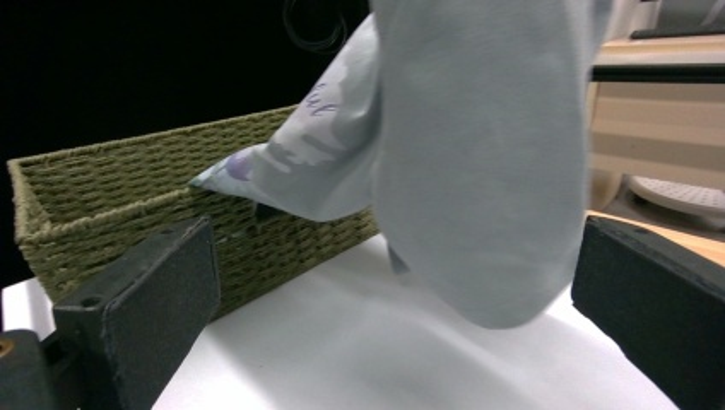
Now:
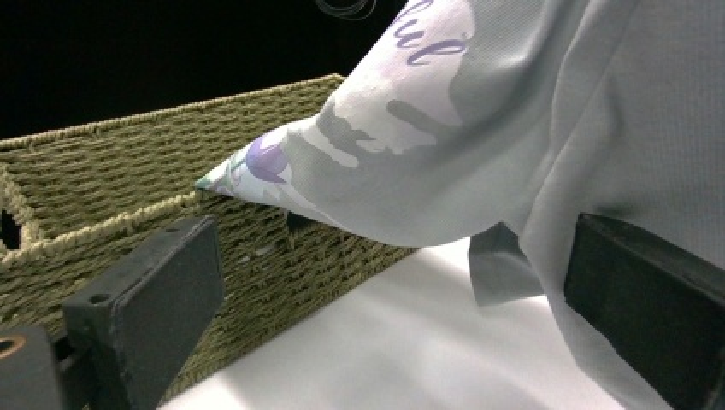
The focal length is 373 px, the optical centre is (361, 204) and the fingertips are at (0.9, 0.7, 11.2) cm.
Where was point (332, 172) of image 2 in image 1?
[276, 175]
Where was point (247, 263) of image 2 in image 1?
[225, 243]
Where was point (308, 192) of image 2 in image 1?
[263, 187]
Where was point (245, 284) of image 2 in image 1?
[223, 259]
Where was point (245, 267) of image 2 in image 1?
[223, 246]
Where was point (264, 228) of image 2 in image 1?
[238, 216]
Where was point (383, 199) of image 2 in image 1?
[306, 191]
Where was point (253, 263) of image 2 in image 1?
[230, 244]
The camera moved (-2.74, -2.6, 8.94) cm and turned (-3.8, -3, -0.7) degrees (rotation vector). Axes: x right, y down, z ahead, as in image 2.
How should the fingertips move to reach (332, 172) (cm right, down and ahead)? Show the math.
Match in image 1: (276, 175)
Lens distortion: small
Without the rotation = (276, 175) rotated by (3.8, 3, 0.7) degrees = (296, 149)
Parallax in x = 296 - 332 = -36 px
Pixels from centre = 296 - 361 = -65 px
Depth = (focal length × move right - pixels from centre × move ahead) / parallax = (373 × (-2.74) - (-65) × 8.94) / (-36) = (-1022.02 - (-581.1)) / (-36) = -440.92 / (-36) = 12.2 cm
Right of the camera = (x - centre x) × depth / focal length = (332 - 361) × 12.2 / 373 = -0.9 cm
Down from the camera = (y - centre y) × depth / focal length = (172 - 204) × 12.2 / 373 = -1.0 cm
Offset = (right, down, depth) - fingertips = (-0.9, -1.0, 12.2) - (0.9, 0.7, 11.2) = (-1.8, -1.7, 1.0) cm
Between the fingers? maybe
